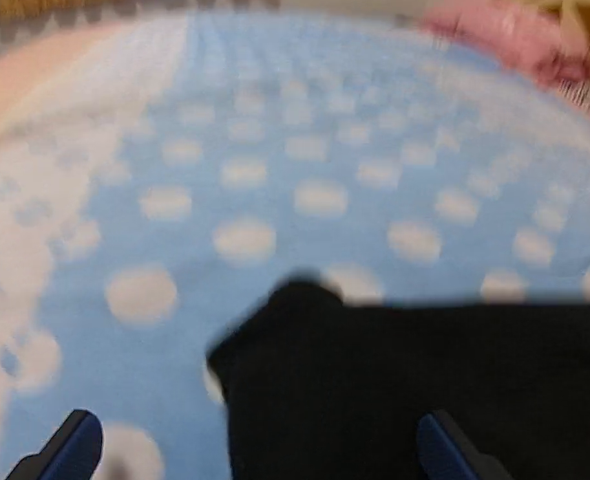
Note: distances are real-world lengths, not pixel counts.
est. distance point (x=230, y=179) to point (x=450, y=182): 0.160 m
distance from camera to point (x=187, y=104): 0.367 m
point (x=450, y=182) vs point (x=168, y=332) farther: Point (x=450, y=182)
